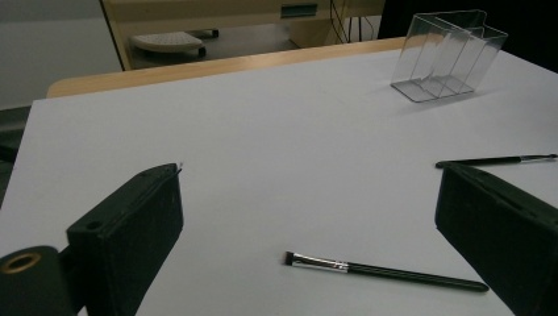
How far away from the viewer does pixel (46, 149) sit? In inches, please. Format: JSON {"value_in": 11.2}
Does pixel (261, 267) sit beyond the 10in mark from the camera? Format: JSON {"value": false}
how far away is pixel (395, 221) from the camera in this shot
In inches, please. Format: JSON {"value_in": 9.7}
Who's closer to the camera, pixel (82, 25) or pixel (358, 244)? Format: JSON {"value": "pixel (358, 244)"}
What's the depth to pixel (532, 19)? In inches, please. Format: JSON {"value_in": 37.5}
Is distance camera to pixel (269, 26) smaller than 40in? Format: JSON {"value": false}
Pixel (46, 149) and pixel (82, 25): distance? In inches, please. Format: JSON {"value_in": 45.1}
